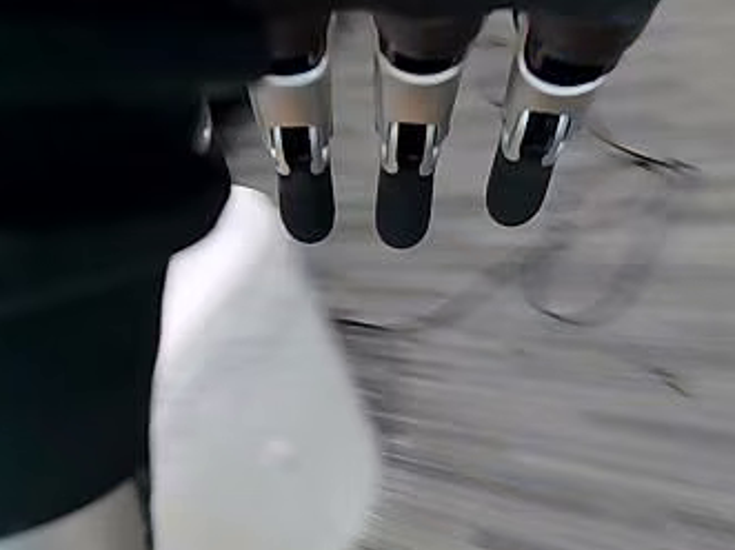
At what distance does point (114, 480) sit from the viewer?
61 millimetres

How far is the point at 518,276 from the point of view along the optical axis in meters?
0.954

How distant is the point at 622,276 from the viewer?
885mm

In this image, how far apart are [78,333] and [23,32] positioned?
0.87 inches

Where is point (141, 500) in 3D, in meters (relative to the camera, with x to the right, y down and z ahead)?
(-0.023, 0.023, 0.066)

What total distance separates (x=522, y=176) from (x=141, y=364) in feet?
0.433

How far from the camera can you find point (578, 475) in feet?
2.383

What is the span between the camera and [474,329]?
3.035 ft

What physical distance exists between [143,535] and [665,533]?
703 mm

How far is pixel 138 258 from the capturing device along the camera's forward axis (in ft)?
0.181

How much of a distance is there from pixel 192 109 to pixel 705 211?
3.140 feet

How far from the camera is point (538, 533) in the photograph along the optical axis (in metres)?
0.699

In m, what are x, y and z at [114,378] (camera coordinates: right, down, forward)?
(-0.022, 0.009, 0.058)

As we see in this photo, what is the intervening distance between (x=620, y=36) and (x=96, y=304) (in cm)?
8.7

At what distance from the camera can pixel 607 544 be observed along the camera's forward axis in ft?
2.169

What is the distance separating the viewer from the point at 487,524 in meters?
0.729

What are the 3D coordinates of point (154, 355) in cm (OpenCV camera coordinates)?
(-2.1, 0.8, 6.6)

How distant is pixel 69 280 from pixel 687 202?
0.982 m
